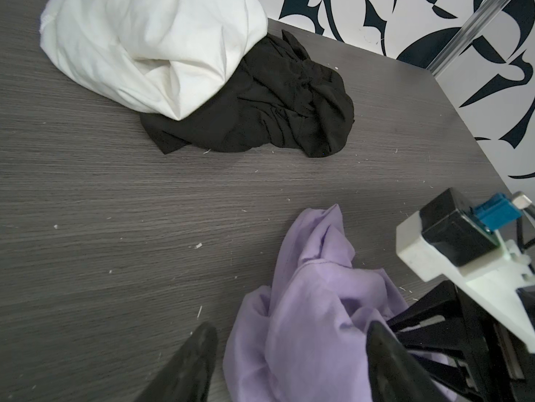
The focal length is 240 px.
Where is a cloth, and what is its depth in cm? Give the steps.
Location: (152, 46)
Endpoints: (46, 54), (244, 54)
Apparent span = 244 - 46 = 198 px
Actual span: about 21.7 cm
Depth = focal length * actual span / apparent span = 240 * 21.7 / 198 = 26.3 cm
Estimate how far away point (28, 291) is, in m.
0.182
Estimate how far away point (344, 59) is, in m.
0.566
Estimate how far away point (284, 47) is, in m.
0.379
